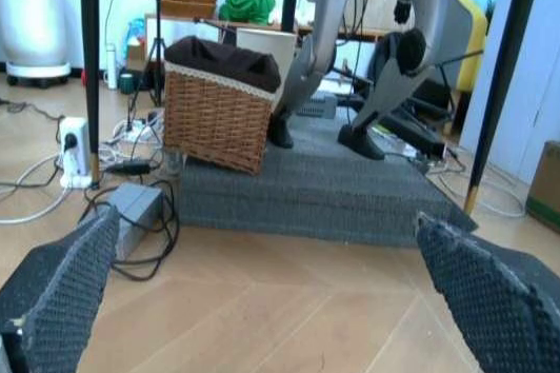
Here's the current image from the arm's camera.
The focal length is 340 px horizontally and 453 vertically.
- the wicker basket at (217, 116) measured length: 11.2 inches.
